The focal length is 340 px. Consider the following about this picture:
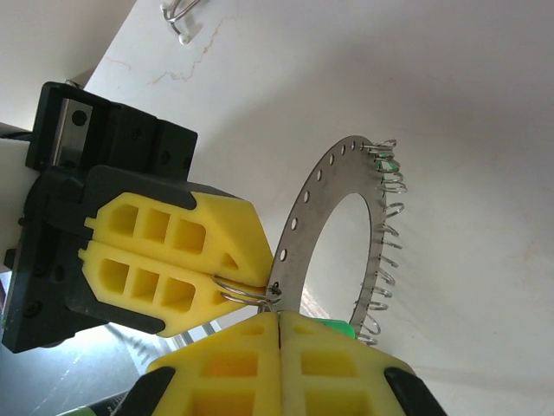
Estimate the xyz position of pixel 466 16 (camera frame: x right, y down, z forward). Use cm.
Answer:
(15.2, -15.2, 26.8)

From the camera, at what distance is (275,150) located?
34.2 cm

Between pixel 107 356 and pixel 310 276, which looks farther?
pixel 107 356

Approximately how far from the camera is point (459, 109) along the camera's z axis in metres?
0.26

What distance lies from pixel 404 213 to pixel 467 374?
0.12 m

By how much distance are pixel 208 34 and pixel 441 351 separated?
16.41 inches

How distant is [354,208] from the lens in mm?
291

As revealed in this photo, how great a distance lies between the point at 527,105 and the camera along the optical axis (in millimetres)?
238

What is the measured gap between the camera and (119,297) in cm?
11.5

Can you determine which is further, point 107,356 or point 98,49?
point 98,49

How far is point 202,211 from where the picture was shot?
10.8 cm

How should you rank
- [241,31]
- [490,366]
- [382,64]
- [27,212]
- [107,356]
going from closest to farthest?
[27,212] < [490,366] < [382,64] < [241,31] < [107,356]

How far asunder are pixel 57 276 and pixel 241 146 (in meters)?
0.26

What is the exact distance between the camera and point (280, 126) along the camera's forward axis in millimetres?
344

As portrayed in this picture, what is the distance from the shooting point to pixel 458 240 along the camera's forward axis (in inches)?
9.74

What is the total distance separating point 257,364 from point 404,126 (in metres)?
0.26

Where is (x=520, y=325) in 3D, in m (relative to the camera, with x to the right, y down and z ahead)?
(0.162, 0.077, 0.222)

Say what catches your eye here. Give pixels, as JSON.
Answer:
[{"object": "keyring", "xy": [304, 217]}]
